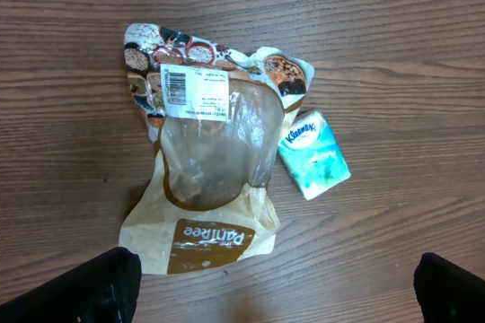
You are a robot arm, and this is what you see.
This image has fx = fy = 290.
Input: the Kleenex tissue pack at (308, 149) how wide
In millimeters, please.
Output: approx. 52 millimeters
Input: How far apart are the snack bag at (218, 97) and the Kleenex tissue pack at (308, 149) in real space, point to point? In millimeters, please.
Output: approx. 98 millimeters
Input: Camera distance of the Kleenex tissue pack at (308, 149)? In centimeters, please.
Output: approx. 27.3 centimeters
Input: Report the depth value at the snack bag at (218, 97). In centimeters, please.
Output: approx. 22.1 centimeters
